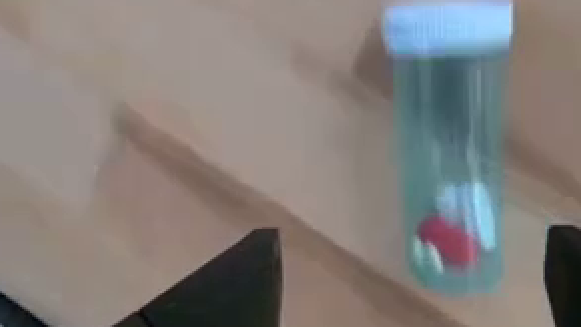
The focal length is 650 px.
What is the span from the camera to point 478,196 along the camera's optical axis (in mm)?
147

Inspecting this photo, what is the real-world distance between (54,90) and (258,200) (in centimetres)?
7.1

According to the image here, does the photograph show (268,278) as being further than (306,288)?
No

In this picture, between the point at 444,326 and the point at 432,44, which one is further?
the point at 444,326

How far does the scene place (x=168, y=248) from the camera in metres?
0.201

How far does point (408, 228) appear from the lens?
15.6 cm

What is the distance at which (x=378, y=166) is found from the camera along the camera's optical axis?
16.2 centimetres

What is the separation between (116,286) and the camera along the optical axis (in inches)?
8.52

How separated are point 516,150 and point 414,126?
0.083 ft

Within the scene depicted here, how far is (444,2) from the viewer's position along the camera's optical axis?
0.140 meters

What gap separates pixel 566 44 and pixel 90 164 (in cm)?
14.0

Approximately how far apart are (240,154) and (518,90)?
7.6 centimetres

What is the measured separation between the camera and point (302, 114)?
16.6 centimetres

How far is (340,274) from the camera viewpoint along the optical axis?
17.8 centimetres

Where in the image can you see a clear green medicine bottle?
(454, 142)

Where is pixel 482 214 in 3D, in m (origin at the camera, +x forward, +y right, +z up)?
(0.148, 0.045, -0.012)

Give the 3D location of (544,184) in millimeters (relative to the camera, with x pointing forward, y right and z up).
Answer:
(145, 59, -5)

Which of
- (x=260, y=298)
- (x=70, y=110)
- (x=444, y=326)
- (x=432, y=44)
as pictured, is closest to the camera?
(x=260, y=298)
